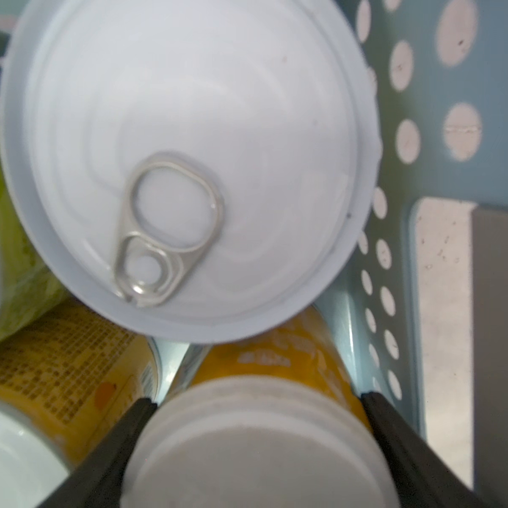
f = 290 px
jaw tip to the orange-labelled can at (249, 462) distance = 4.0 cm
